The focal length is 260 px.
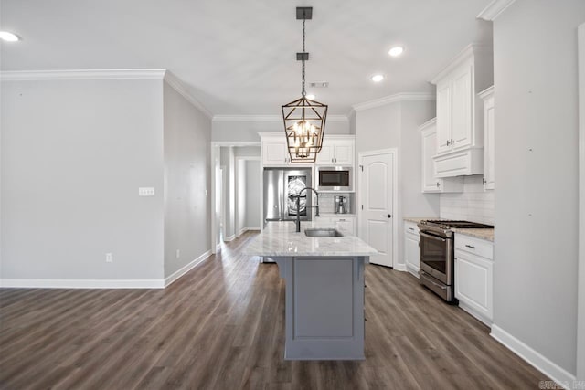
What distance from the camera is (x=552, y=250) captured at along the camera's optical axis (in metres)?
1.76

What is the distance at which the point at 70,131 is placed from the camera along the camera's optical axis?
3549 millimetres

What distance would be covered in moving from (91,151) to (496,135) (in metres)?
4.63

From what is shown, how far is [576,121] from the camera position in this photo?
5.32ft

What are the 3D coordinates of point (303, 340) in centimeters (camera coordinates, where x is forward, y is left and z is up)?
(201, -8, -110)

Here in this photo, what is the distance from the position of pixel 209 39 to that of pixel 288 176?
106 inches

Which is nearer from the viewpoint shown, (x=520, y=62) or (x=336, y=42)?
(x=520, y=62)

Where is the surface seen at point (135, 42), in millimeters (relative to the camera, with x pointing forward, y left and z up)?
(2844, 1683, 1639)

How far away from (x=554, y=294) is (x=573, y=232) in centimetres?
44

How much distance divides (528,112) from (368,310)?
2.26m

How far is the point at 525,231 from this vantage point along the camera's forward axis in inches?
77.8

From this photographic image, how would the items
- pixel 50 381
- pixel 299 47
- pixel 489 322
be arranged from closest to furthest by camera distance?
pixel 50 381, pixel 489 322, pixel 299 47

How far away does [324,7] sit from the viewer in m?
2.29

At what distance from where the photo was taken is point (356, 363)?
1.96 m

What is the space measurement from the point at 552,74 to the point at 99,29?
384cm

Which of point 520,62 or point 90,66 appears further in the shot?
point 90,66

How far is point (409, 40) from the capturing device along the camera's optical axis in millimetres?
2820

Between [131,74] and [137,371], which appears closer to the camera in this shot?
[137,371]

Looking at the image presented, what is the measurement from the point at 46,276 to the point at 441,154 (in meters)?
5.51

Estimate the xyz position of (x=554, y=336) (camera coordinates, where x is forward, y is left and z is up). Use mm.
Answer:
(1749, -1729, -936)

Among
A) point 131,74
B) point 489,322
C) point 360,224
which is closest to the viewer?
point 489,322

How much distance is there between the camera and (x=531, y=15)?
1.94 m

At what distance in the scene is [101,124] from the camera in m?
3.55
